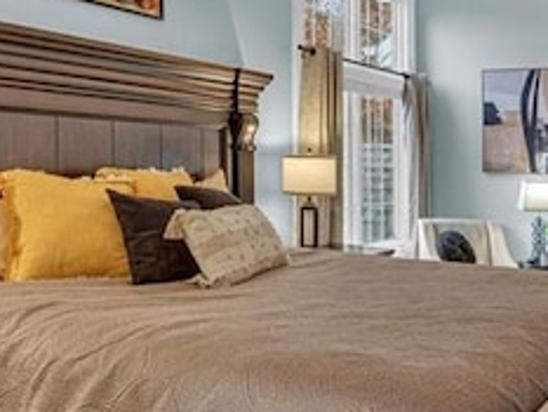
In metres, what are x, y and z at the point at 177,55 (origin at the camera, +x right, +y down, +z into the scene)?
(-0.49, -0.79, 4.34)

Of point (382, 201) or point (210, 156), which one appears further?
point (382, 201)

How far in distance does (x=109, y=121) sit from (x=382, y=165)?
3.13 metres

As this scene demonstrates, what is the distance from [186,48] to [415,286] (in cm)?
220

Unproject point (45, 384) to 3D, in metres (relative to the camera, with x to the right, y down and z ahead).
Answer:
(-0.57, 0.45, 2.10)

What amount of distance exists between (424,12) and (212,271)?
472cm

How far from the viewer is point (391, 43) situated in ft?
22.2

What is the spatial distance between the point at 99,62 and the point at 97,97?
0.51 feet

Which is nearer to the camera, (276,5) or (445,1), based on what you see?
(276,5)

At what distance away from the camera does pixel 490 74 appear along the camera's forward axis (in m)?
6.57

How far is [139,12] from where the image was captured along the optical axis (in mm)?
4131

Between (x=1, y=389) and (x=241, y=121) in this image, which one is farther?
(x=241, y=121)

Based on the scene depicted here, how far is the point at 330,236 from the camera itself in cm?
516

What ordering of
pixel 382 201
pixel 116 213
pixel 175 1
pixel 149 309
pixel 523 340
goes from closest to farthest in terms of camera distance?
pixel 523 340 < pixel 149 309 < pixel 116 213 < pixel 175 1 < pixel 382 201

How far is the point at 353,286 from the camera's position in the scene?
282 centimetres

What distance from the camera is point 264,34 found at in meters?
4.99

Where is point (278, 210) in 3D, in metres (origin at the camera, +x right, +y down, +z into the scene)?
(0.05, 0.03, 5.03)

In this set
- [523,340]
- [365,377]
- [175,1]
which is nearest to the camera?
[365,377]

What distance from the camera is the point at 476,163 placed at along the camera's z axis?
669 centimetres

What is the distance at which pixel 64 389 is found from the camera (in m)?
2.05

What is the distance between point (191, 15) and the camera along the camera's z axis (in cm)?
447

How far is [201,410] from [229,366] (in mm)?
112

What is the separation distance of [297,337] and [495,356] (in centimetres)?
48
